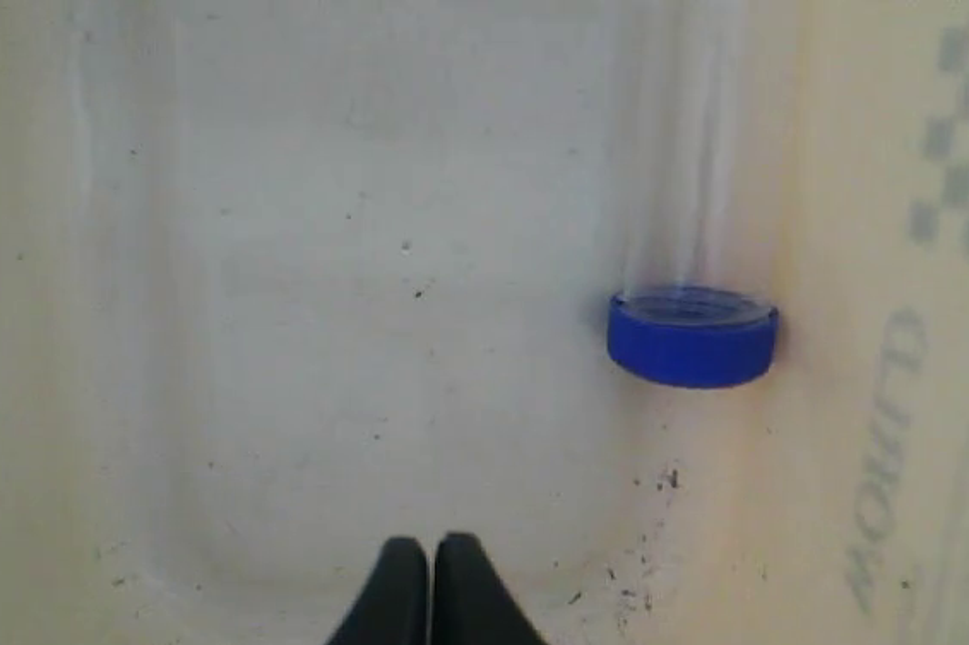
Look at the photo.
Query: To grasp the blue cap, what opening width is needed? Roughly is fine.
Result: ~3 centimetres
